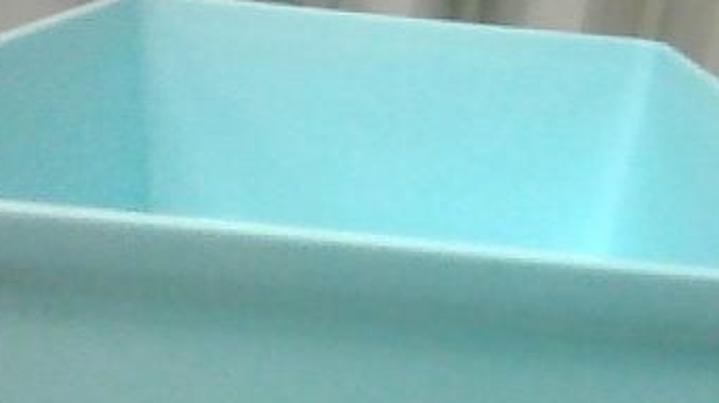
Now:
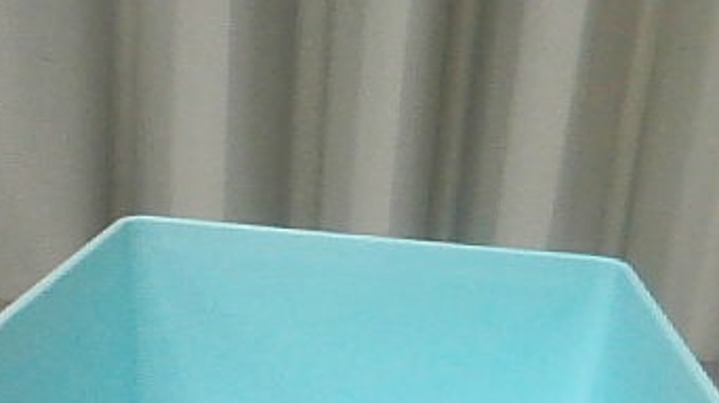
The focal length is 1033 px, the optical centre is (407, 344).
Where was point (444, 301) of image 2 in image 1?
[471, 90]
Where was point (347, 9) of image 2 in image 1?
out of view
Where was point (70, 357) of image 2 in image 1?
[77, 117]
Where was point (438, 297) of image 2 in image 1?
[464, 85]
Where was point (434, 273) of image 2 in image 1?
[460, 59]
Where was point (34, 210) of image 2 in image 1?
hidden
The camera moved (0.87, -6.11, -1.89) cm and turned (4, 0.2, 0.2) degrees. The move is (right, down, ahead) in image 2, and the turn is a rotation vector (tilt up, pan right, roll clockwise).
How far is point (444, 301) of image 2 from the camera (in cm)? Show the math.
In image 1: (471, 90)
Lens distortion: small
Corrected for the turn = (471, 90) rotated by (-4, -0.2, -0.2) degrees = (466, 165)
Parallax in y = 165 - 301 = -136 px
Pixels from centre = 165 - 344 = -179 px
Depth = (focal length * move down - pixels from centre * move ahead) / parallax = (1033 * (-6.11) - (-179) * (-1.89)) / (-136) = (-6311.63 - 338.31) / (-136) = -6649.94 / (-136) = 48.9 cm
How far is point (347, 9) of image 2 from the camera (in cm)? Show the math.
In image 1: out of view, so can't triangulate
Depth by eye: about 62.7 cm
